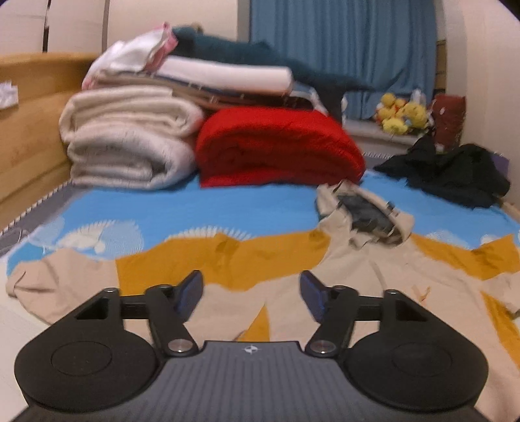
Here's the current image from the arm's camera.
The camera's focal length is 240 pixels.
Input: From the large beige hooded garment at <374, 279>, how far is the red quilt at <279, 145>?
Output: 48.8 cm.
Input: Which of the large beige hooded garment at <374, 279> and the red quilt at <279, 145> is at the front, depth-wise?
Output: The large beige hooded garment.
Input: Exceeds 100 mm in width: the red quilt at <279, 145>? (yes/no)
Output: Yes.
